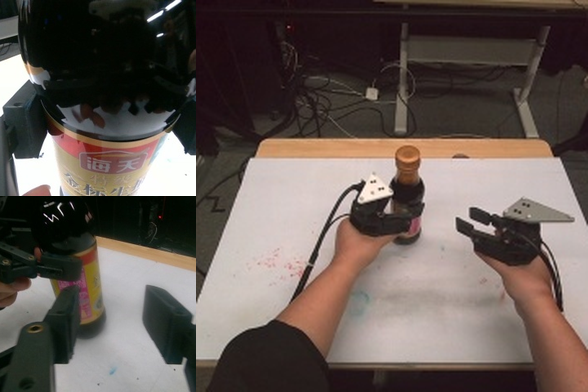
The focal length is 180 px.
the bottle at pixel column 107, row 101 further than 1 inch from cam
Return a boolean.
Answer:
True
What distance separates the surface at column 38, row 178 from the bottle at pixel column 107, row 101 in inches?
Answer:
6.1 inches
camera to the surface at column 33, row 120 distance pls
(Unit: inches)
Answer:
3.1 inches
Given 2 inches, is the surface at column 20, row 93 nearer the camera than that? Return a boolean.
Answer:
False
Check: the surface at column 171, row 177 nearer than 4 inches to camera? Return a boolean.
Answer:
False
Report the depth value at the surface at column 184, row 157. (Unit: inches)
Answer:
7.9 inches
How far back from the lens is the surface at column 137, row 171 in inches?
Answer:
3.3 inches
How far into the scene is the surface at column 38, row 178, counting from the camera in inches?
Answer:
6.9 inches
